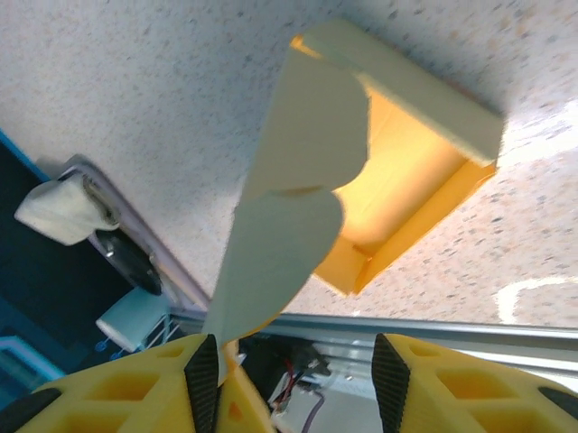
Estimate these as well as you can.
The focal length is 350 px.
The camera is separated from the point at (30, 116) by 0.470 m.
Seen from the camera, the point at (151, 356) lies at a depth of 0.076 m.
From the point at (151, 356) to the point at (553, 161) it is 0.198 m.
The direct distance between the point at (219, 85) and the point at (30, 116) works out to 0.369 m.
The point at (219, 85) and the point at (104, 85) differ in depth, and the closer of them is the point at (219, 85).
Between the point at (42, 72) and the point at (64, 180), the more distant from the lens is the point at (64, 180).
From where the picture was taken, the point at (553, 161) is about 0.174 m away.
